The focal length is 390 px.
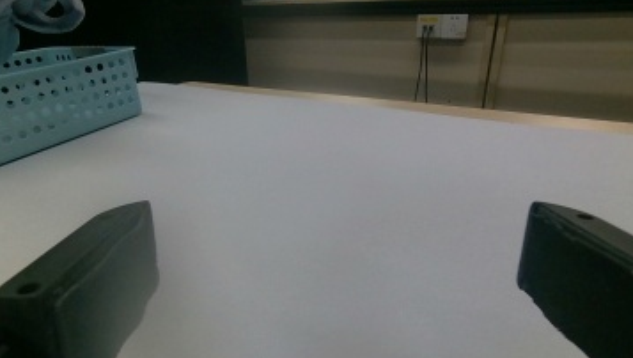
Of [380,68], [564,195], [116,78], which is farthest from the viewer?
[380,68]

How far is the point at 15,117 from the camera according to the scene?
0.374 metres

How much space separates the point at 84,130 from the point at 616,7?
1.429 meters

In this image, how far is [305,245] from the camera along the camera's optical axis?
0.240 metres

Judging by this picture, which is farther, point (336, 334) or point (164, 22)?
point (164, 22)

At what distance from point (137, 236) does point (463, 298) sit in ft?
0.552

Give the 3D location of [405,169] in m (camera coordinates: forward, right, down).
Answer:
(0.325, 0.073, -0.008)

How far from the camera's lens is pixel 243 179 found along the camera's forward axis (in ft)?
1.054

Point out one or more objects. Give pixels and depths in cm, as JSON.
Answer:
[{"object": "basket", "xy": [23, 101], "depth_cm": 37.8}]

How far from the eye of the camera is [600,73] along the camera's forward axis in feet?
4.122

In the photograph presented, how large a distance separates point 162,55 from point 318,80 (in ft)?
2.518

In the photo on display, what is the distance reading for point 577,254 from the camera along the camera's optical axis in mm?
76

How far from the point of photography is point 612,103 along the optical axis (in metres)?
1.278

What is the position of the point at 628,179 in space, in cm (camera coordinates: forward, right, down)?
(29.0, 22.9, 0.1)

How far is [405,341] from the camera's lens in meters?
0.174

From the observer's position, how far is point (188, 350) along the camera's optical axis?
6.85 inches

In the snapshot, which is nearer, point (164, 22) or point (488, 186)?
point (488, 186)

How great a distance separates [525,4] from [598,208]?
49.12 inches
